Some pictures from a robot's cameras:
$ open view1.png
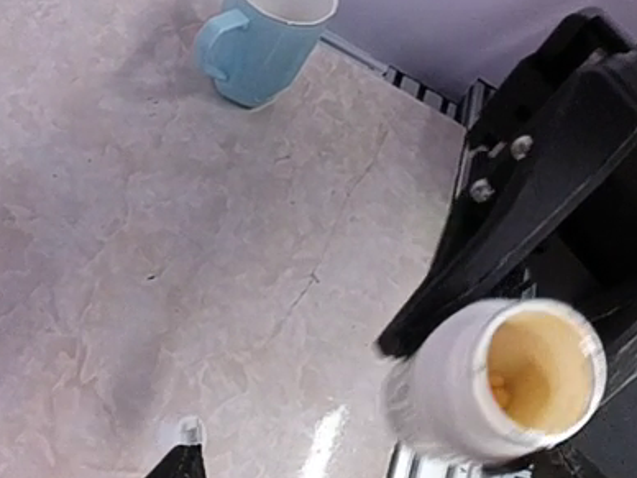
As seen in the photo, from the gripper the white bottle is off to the right.
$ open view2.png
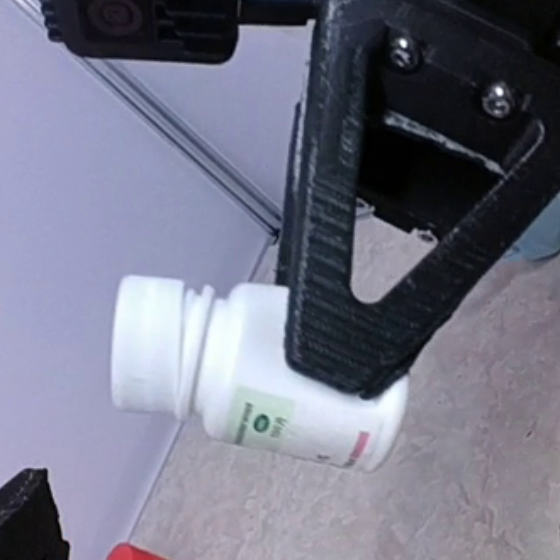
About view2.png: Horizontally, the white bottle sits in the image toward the left.
